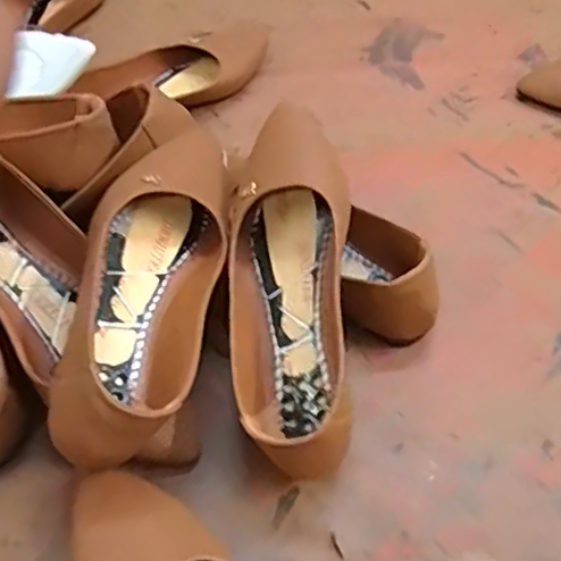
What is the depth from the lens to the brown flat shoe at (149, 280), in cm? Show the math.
Edges: (170, 140), (124, 464)
True size across the line of sight: about 21.0 cm
Apparent size = sqrt((170 - 124)^2 + (464 - 140)^2) = 327 px
Focal length: about 670 px
Depth = focal length * true size / apparent size = 670 * 21.0 / 327 = 43.0 cm
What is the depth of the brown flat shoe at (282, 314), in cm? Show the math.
Edges: (289, 104), (289, 476)
True size across the line of sight: about 24.1 cm
Apparent size = 476 - 104 = 372 px
Depth = focal length * true size / apparent size = 670 * 24.1 / 372 = 43.4 cm
